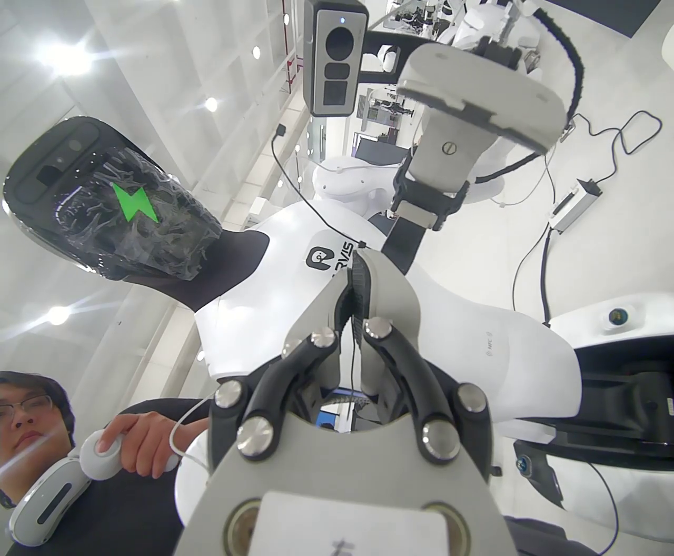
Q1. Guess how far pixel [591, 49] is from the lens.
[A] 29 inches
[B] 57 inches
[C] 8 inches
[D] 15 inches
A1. B

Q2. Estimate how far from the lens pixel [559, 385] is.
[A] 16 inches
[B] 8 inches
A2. A

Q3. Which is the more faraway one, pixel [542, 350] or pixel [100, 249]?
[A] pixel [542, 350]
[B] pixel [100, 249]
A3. A

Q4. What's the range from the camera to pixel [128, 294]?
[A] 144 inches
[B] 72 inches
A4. A

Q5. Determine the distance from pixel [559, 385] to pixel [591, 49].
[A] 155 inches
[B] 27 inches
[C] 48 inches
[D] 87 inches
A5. D

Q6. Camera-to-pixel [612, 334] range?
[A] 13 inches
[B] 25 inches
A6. B

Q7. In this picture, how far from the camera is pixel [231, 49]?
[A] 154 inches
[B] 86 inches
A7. A

